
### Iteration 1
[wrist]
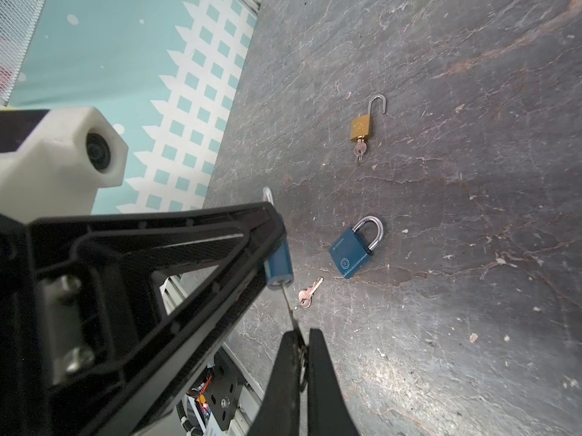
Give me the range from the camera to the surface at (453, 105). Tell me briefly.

About 21.0 cm from the camera.

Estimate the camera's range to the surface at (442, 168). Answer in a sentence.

I'd say 20.7 cm.


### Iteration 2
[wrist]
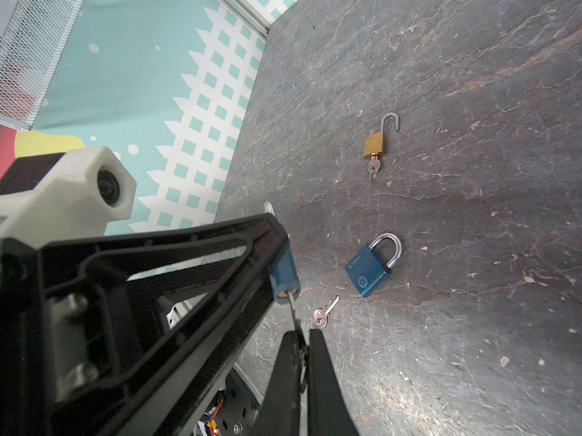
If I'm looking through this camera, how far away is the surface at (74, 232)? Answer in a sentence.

That's 12.7 cm.

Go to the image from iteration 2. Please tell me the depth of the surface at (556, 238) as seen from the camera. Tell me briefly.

15.3 cm or so.


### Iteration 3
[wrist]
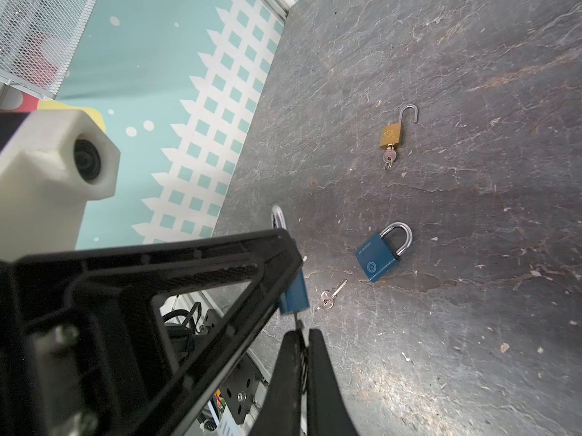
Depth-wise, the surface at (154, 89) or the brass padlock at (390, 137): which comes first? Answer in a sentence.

That would be the brass padlock at (390, 137).

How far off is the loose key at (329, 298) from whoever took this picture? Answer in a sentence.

The depth is 29.6 cm.

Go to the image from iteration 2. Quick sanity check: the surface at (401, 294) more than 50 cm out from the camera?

No

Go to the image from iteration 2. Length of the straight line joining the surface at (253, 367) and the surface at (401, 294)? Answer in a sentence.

I get 24.6 cm.

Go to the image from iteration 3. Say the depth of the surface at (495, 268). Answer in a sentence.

It's roughly 18.4 cm from the lens.

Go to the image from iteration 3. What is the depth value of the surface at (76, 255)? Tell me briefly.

Depth: 7.5 cm.

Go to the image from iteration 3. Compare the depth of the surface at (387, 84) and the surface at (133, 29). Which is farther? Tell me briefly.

Looks like the surface at (133, 29).

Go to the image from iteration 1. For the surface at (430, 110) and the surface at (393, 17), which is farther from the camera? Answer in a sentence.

That's the surface at (393, 17).

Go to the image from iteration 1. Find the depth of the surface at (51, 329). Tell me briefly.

Roughly 7.0 cm.

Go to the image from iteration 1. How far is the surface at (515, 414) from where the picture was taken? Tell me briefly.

14.7 cm, roughly.

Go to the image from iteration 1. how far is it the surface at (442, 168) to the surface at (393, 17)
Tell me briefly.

Estimated: 20.3 cm.

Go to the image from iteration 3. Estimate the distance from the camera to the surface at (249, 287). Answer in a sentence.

I'd say 8.1 cm.

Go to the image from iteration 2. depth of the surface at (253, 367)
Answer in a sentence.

It's 36.0 cm away.

